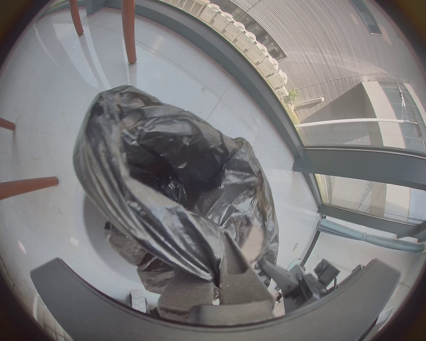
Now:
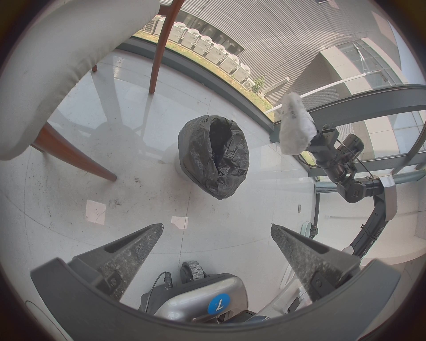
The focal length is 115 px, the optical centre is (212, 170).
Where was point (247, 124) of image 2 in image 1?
[269, 137]
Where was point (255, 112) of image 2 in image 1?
[286, 125]
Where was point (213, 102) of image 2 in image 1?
[230, 94]
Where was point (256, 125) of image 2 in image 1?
[282, 143]
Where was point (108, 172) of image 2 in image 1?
[37, 182]
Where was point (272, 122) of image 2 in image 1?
[303, 145]
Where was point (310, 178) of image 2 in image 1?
[318, 214]
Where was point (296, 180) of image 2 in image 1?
[304, 216]
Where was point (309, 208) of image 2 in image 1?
[304, 244]
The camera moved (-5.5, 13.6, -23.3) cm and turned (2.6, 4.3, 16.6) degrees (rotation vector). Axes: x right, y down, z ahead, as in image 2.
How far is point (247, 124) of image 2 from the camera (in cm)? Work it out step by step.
Same point in image 1: (269, 137)
Lens distortion: too large to triangulate
Depth ≈ 81.2 cm
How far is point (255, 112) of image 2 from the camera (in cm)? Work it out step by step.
Same point in image 1: (286, 125)
Lens distortion: too large to triangulate
Depth ≈ 80.4 cm
